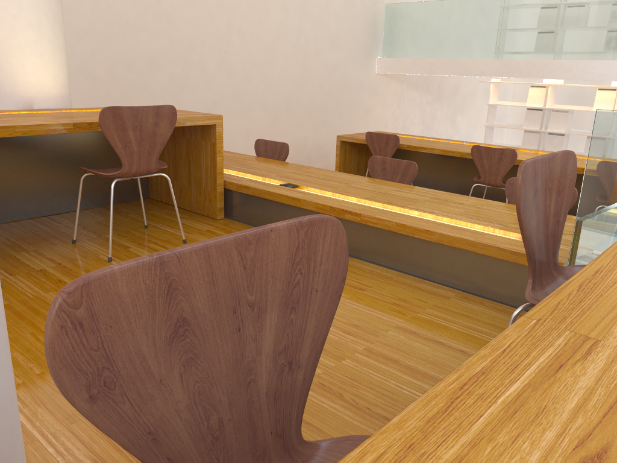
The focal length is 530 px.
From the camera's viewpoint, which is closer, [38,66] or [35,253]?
[35,253]

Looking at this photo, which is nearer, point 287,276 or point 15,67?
point 287,276

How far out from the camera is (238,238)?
1.93ft

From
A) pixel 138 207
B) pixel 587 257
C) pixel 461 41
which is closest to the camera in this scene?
pixel 587 257

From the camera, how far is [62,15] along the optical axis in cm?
309

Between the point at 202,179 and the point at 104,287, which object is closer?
the point at 104,287

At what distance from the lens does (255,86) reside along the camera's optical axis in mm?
6436

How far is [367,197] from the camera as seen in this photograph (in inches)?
112

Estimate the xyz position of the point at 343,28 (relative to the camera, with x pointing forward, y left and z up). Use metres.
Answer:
(7.39, -0.49, 2.80)

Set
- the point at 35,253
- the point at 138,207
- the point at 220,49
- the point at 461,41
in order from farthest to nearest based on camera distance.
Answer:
the point at 461,41
the point at 220,49
the point at 138,207
the point at 35,253

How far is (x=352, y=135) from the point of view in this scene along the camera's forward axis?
5.60 metres

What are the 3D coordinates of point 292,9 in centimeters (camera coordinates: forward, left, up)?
(661, 20, 274)

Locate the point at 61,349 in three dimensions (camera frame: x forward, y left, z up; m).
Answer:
(0.44, 0.20, -0.10)

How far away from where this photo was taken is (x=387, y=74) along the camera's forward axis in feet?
27.5

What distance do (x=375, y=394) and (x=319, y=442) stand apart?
0.83 meters

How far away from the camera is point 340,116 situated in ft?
25.4

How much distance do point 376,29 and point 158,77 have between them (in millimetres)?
3835

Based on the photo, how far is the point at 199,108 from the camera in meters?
5.92

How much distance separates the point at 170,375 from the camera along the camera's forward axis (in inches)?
20.9

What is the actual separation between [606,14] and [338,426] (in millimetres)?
6483

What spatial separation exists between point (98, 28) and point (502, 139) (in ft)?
31.8

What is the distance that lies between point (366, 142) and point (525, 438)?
493cm

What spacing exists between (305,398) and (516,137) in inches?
500
